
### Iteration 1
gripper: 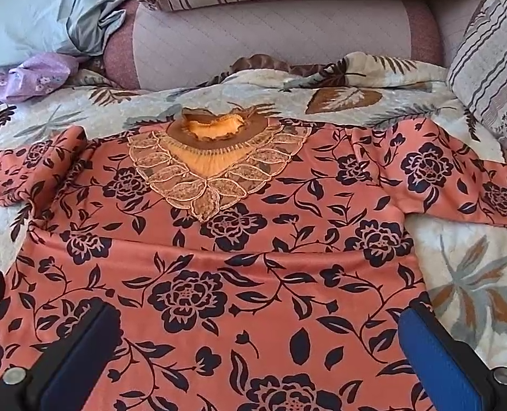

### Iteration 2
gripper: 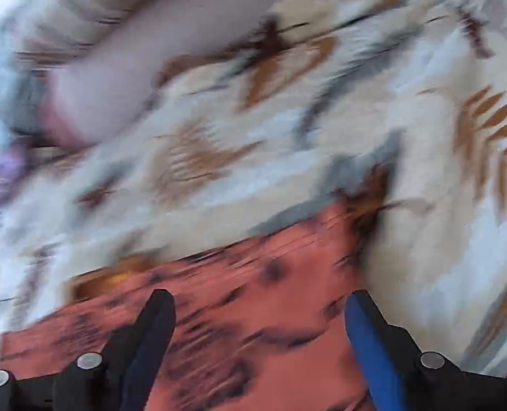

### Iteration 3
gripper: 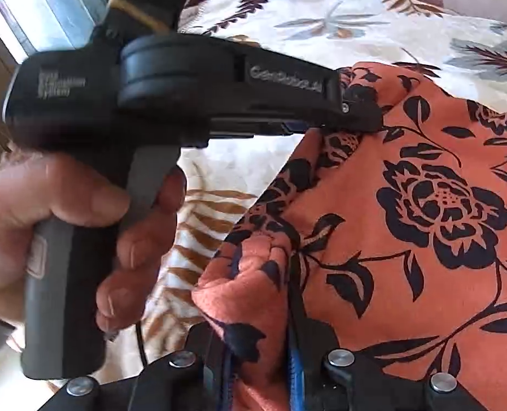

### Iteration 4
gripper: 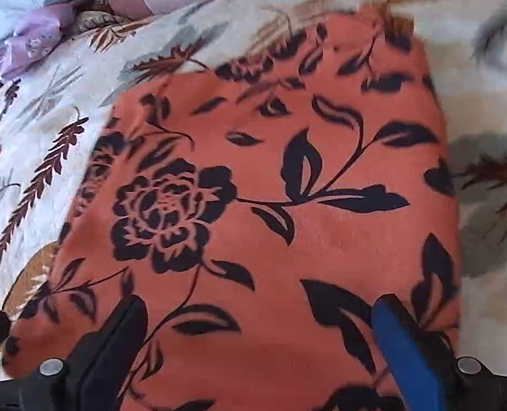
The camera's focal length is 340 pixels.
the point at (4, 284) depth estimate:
28.5 cm
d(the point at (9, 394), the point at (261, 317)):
10.2 cm
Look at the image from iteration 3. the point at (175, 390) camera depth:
7.0 cm
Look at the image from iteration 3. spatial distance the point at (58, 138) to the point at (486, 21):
59.2 cm
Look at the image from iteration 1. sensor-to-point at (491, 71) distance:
48.3 cm
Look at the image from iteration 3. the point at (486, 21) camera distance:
38.4 cm
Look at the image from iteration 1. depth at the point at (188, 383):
24.6 cm
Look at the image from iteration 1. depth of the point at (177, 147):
49.4 cm
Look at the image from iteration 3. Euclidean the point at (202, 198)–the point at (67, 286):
18.4 cm
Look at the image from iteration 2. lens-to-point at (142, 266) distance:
32.5 cm
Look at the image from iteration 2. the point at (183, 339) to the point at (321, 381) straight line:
11.3 cm
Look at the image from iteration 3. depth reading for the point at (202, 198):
29.1 cm
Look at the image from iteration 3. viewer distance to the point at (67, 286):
11.3 cm
